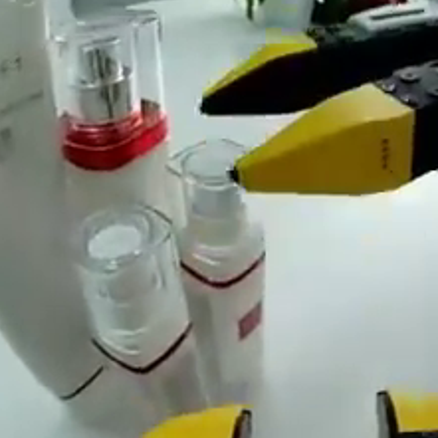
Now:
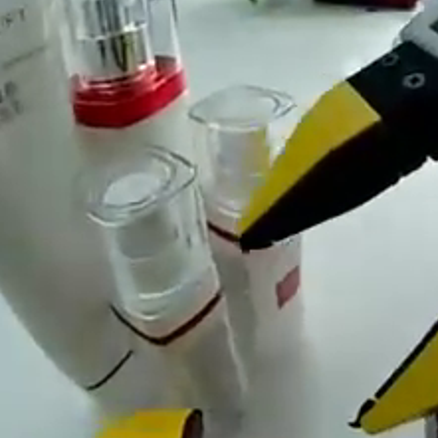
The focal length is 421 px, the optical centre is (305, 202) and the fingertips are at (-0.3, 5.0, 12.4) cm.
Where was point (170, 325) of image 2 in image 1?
[147, 358]
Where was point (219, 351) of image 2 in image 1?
[188, 377]
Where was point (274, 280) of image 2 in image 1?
[236, 316]
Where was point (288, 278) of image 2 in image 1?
[251, 313]
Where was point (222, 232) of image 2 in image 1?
[194, 272]
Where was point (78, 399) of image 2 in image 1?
[52, 404]
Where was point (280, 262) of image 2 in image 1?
[241, 300]
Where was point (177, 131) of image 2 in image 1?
[157, 175]
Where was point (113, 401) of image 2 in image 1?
[85, 409]
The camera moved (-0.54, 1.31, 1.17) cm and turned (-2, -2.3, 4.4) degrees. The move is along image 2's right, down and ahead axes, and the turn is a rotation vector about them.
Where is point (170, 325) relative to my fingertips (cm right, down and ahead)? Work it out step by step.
Match in image 1: (147, 358)
Lens distortion: too large to triangulate
Depth by eye ~ 11.0 cm
Right of the camera ~ -3.8 cm
Down from the camera ~ 3.5 cm
Offset = (right, down, depth) - fingertips = (-3.8, 3.5, 11.0) - (-0.3, 5.0, 12.4) = (-3.5, -1.5, -1.4) cm
Would closing now pinch that exact spot? maybe
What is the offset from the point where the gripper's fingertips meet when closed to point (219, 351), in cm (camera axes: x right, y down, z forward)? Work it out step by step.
Match in image 1: (188, 377)
Lens distortion: too large to triangulate
Depth by eye ~ 13.1 cm
Right of the camera ~ -2.9 cm
Down from the camera ~ 4.9 cm
Offset = (right, down, depth) - fingertips = (-2.9, 4.9, 13.1) - (-0.3, 5.0, 12.4) = (-2.6, -0.1, 0.7) cm
Would closing now pinch that exact spot? maybe
